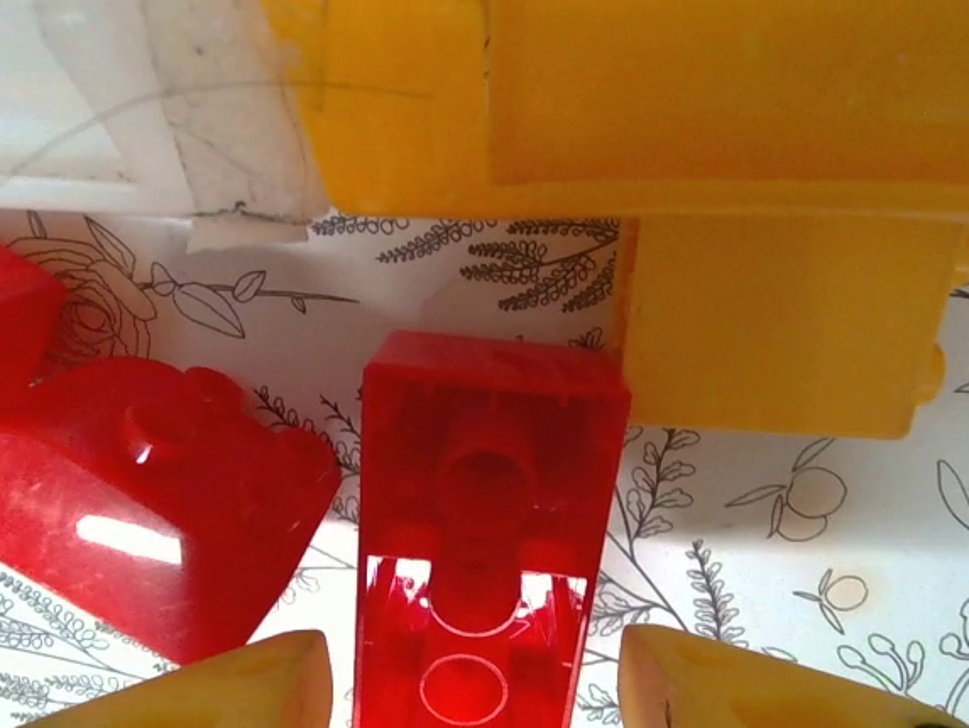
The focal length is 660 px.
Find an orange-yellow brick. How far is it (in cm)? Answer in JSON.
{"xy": [783, 322], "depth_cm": 8.1}
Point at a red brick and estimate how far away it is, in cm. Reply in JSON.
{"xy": [487, 576], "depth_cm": 8.8}
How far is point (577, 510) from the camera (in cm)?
8.5
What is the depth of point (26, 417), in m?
0.076
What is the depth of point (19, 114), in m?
0.057
